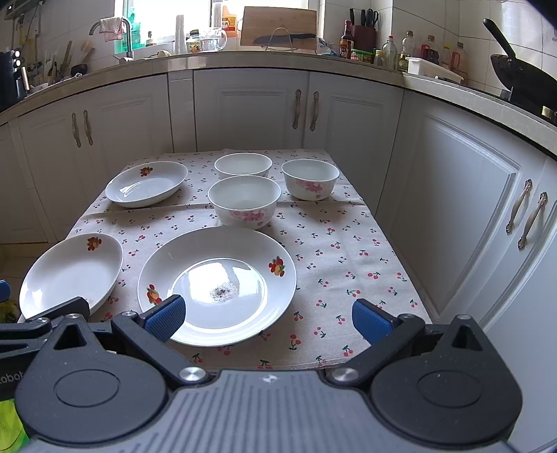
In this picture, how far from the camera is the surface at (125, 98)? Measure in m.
About 0.71 meters.
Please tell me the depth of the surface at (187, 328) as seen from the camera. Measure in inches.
About 10 inches.
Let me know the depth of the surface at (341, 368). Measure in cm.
About 6 centimeters.
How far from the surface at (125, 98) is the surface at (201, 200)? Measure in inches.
About 24 inches.
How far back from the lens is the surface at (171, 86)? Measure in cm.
About 71 centimeters.
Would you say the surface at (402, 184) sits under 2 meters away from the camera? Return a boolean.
True
